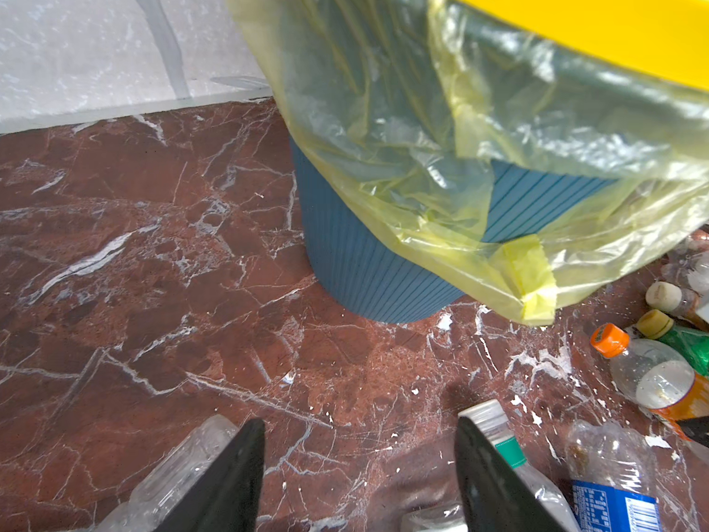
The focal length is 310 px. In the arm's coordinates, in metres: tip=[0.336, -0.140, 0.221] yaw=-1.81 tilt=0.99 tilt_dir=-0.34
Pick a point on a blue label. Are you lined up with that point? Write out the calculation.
Blue label: at (616, 513)
Going straight down, the gripper lands at: (323, 442)
Error right in the image ≈ 0.229 m
Error up in the image ≈ -0.046 m
Image right, in the arm's axes = (cos(yaw), sin(yaw)) = (cos(-1.81), sin(-1.81)) = (-0.237, -0.972)
Image up, in the arm's axes = (-sin(yaw), cos(yaw)) = (0.972, -0.237)
Move = error right × image right + error up × image up = 0.229 × (-0.237, -0.972) + (-0.046) × (0.972, -0.237) = (-0.099, -0.212) m
Goal = tip + move = (0.336, -0.140) + (-0.099, -0.212) = (0.237, -0.352) m
Length of the move = √((-0.099)² + (-0.212)²) = 0.234 m
Lined up (within 0.02 m)? 0.234 ≥ 0.02, so no
